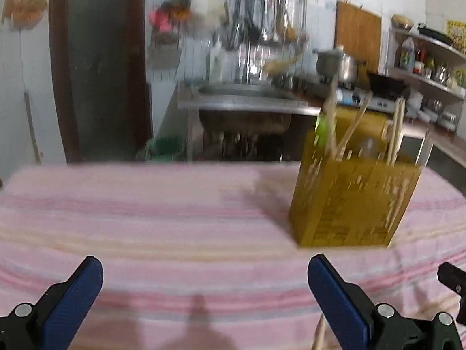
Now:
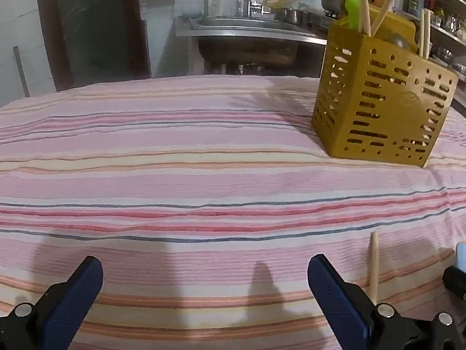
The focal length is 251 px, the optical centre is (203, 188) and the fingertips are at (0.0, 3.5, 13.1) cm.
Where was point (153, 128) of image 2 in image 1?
[155, 222]
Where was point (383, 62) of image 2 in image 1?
[346, 173]
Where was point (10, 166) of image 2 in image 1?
[37, 240]
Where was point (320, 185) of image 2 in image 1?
[287, 275]
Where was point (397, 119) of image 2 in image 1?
[359, 213]
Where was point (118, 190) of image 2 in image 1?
[127, 275]
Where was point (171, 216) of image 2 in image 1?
[167, 298]
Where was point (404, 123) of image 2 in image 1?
[366, 216]
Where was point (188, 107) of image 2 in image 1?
[185, 201]
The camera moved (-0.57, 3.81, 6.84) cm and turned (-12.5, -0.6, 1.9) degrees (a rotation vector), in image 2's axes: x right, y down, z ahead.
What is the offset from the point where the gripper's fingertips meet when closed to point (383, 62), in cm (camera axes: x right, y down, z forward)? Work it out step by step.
In image 1: (346, 173)
Lens distortion: too large to triangulate
Depth by eye ≈ 15.6 cm
Right of the camera ≈ 15.8 cm
Down from the camera ≈ -11.0 cm
Offset = (right, down, depth) - fingertips = (15.8, -11.0, 15.6) - (0.0, 3.5, 13.1) = (15.8, -14.5, 2.5) cm
Would the fingertips close on that exact spot? no
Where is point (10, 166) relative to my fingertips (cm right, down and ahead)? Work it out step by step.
In image 1: (37, 240)
Lens distortion: too large to triangulate
Depth by eye ≈ 21.3 cm
Right of the camera ≈ -21.1 cm
Down from the camera ≈ -2.3 cm
Offset = (right, down, depth) - fingertips = (-21.1, -2.3, 21.3) - (0.0, 3.5, 13.1) = (-21.1, -5.8, 8.2) cm
Would the fingertips close on that exact spot? no
